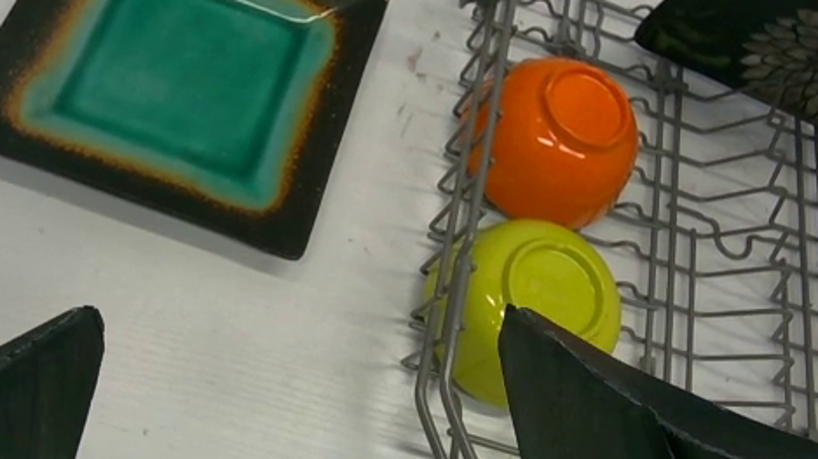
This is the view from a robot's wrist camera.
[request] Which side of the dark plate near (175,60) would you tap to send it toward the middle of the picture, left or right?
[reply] left
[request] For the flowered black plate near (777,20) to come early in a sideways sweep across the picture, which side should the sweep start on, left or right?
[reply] right
